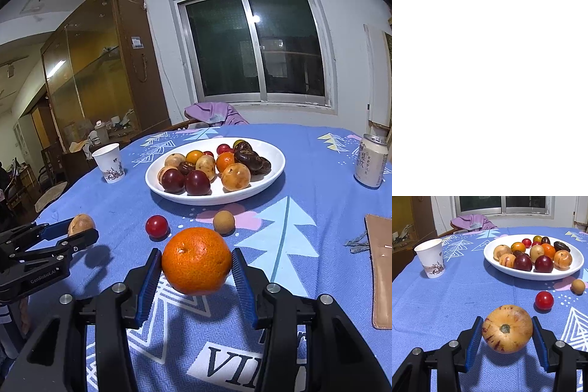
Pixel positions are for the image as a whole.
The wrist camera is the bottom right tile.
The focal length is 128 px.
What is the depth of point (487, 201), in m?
1.225
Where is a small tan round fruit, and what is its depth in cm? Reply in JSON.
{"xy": [578, 286], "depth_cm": 21.3}
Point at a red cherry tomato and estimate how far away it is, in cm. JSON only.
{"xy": [544, 300], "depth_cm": 18.5}
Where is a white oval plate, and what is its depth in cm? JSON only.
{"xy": [575, 270], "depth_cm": 22.1}
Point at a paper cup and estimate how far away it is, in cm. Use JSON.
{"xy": [430, 260], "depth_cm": 25.2}
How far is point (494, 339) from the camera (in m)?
0.101
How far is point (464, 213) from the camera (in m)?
1.278
